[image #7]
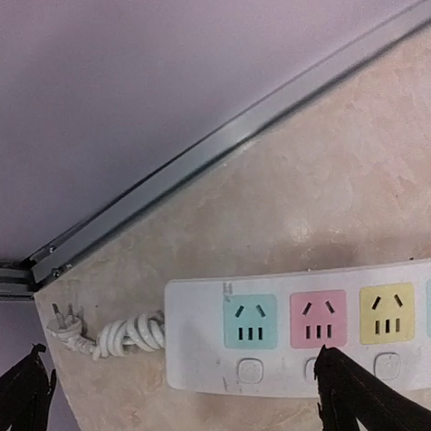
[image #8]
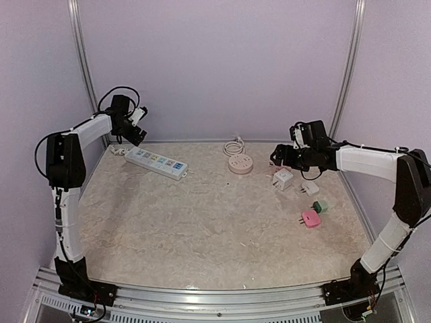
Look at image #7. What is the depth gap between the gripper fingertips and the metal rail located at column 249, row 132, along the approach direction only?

Roughly 18.9 centimetres ahead of the tips.

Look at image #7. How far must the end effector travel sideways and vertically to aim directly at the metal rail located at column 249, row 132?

Shift it 5.7 centimetres to the right and 3.7 centimetres up.

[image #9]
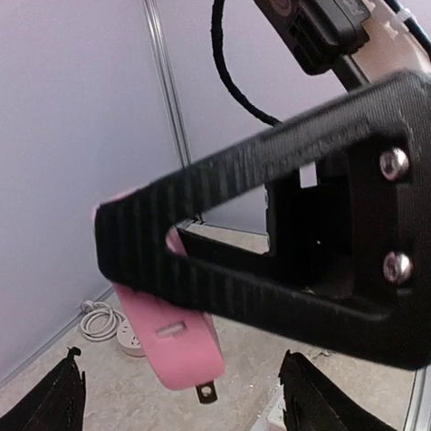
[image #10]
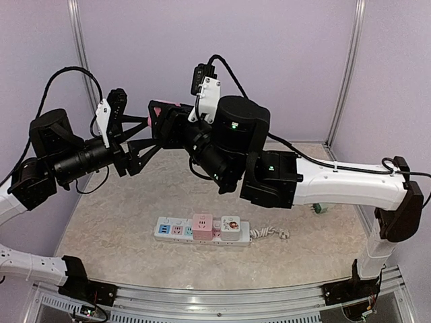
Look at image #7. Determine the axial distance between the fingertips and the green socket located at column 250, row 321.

The green socket located at column 250, row 321 is 7.5 centimetres ahead.

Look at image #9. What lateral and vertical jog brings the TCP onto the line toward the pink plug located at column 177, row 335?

Adjust 0.1 centimetres to the left and 2.5 centimetres up.

